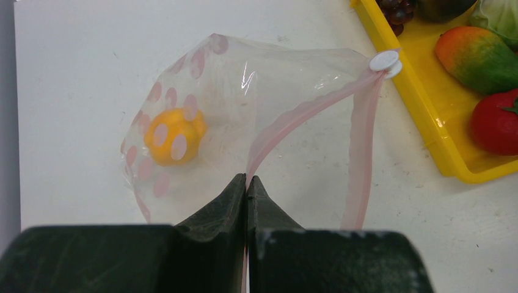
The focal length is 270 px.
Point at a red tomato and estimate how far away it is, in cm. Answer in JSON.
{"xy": [493, 125], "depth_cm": 30.8}
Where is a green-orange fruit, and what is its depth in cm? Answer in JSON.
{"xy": [477, 58], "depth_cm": 33.3}
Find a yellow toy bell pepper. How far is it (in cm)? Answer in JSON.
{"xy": [173, 137], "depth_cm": 39.2}
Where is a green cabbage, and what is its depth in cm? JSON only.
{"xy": [495, 13], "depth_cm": 33.8}
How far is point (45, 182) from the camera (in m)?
0.429
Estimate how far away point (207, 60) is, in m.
0.440
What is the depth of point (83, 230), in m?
0.033
